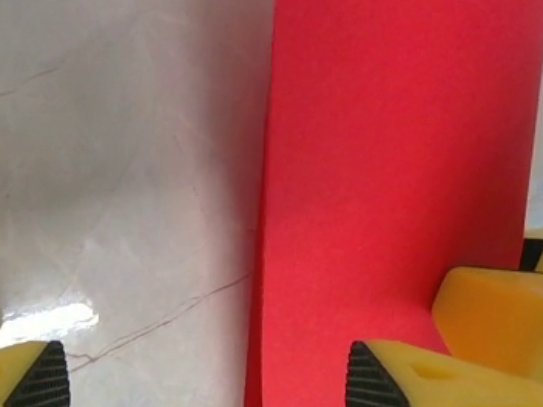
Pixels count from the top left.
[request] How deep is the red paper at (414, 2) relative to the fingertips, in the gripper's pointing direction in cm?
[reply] 7.5
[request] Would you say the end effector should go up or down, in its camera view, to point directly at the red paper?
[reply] up
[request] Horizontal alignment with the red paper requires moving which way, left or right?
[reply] right
